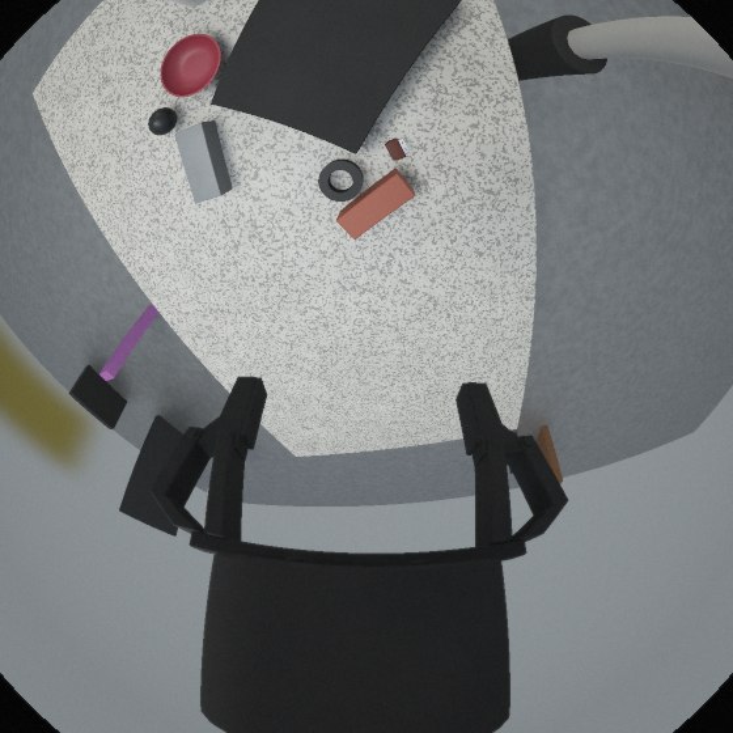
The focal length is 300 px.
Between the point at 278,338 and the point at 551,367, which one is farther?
the point at 551,367

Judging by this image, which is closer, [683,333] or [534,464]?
[534,464]

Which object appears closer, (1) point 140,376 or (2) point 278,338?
(2) point 278,338

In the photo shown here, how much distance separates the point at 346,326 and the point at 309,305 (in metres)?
0.08

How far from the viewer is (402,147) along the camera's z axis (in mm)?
300

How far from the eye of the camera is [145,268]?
438 millimetres

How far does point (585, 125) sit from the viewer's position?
0.71 m

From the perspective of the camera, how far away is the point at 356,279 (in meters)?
0.46

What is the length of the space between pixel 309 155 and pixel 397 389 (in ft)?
1.64

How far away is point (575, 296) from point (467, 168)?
151.7cm

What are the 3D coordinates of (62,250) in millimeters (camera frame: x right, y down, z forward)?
(-2124, -809, 1169)

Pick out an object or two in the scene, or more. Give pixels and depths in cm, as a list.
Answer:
- bowl (198, 79): 21.1 cm
- ball (162, 121): 22.6 cm
- block (375, 203): 32.7 cm
- plug (397, 148): 30.0 cm
- box (326, 64): 19.6 cm

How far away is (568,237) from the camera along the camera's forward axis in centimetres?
114.0

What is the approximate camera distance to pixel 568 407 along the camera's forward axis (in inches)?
85.97

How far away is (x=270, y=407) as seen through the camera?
0.75 meters

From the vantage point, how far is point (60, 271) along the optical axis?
1288 mm

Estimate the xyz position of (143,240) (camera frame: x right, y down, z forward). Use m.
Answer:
(-0.400, -0.227, 0.394)

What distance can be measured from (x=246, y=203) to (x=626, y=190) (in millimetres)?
1664
